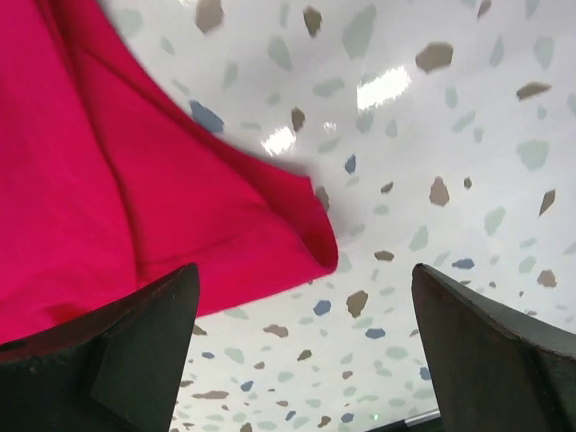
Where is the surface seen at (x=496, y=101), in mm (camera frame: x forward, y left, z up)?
(208, -113, 62)

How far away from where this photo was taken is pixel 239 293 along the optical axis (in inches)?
10.42

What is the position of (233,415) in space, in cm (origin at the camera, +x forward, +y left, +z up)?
(35.5, 5.0, -18.2)

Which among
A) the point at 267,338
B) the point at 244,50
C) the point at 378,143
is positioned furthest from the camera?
the point at 267,338

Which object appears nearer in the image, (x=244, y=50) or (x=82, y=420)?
(x=82, y=420)

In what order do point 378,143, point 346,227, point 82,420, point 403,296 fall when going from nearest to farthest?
1. point 82,420
2. point 378,143
3. point 346,227
4. point 403,296

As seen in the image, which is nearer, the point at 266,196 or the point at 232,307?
the point at 266,196

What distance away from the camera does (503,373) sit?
2.99 inches

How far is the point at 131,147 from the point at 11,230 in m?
0.096

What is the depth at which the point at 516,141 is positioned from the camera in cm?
22.0

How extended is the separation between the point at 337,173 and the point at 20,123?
0.556 feet

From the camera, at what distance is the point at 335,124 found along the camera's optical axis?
216mm

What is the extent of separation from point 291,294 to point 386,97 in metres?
0.147

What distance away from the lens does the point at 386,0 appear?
0.184 metres

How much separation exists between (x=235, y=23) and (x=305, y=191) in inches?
3.68

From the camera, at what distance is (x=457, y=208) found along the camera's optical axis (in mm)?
243

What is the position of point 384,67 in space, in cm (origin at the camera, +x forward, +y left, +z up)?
(20.0, -4.9, 7.6)

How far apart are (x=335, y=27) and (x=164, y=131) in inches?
4.03

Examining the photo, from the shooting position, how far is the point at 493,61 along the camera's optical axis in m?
0.198

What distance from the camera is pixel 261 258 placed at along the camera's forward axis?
25.0 cm

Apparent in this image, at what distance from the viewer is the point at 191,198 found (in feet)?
0.761

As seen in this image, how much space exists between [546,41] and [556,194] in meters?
0.096

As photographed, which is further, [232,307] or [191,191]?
[232,307]
